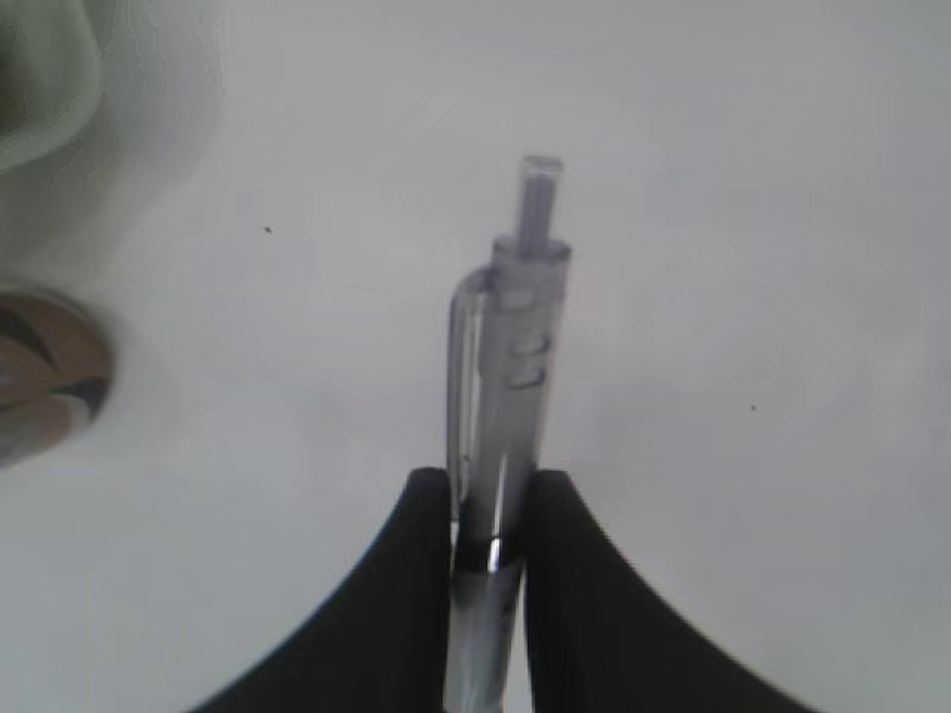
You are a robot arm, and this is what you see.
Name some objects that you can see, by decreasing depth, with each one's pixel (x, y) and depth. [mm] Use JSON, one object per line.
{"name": "pale green container", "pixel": [49, 55], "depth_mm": 258}
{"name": "brown round object", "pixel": [57, 366], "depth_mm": 243}

